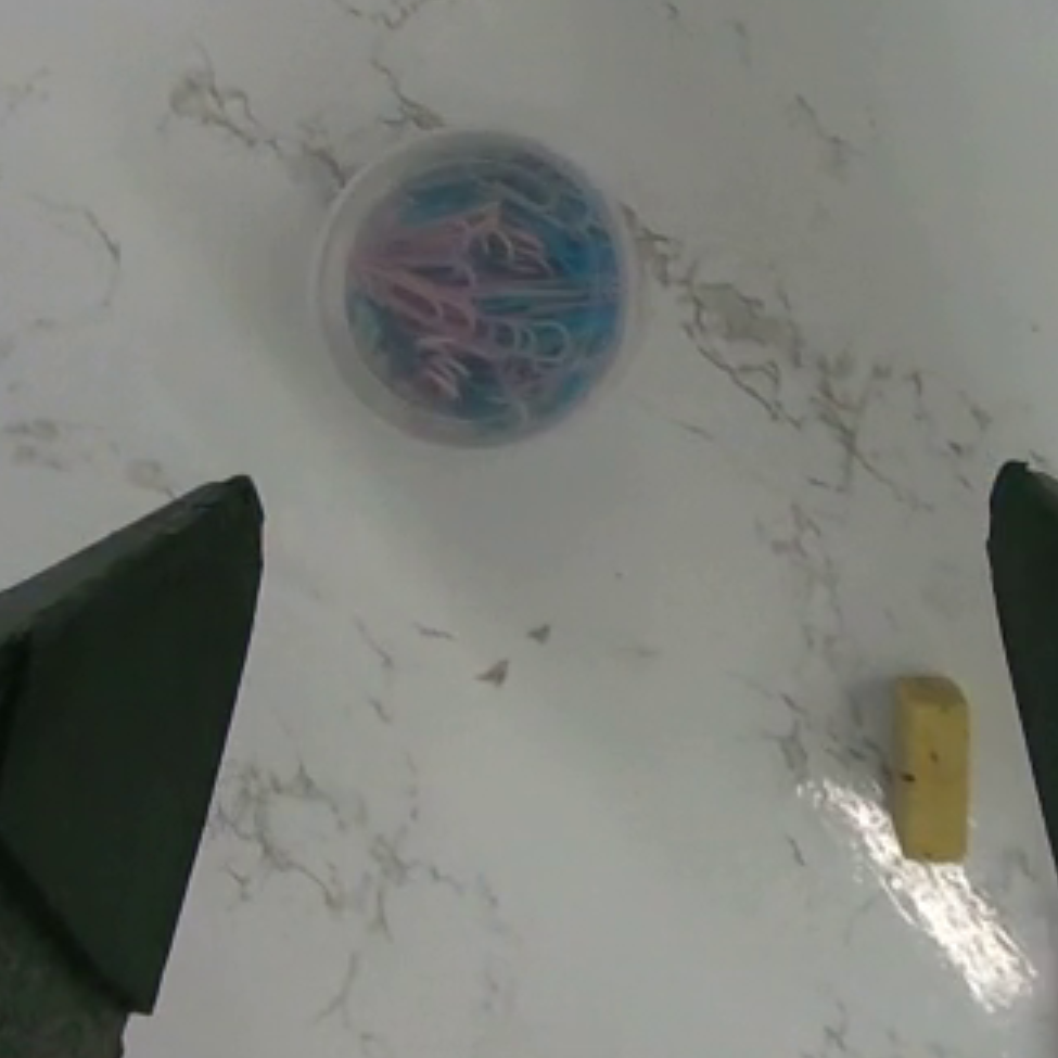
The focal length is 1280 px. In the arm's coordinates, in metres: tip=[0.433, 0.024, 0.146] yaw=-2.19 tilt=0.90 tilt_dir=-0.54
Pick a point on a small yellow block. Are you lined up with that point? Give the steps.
Small yellow block: at (929, 786)
Going straight down, the gripper lands at: (690, 446)
Error right in the picture ≈ 0.048 m
Error up in the picture ≈ -0.068 m
Picture right, in the arm's axes = (cos(yaw), sin(yaw)) = (cos(-2.19), sin(-2.19)) = (-0.580, -0.814)
Picture up, in the arm's axes = (-sin(yaw), cos(yaw)) = (0.814, -0.580)
Move = error right × picture right + error up × picture up = 0.048 × (-0.580, -0.814) + (-0.068) × (0.814, -0.580) = (-0.083, 0.000) m
New position = tip + move = (0.433, 0.024) + (-0.083, 0.000) = (0.350, 0.024) m
Distance to move = √((-0.083)² + 0.000²) = 0.083 m
Lined up (within 0.02 m)? 0.083 ≥ 0.02, so no
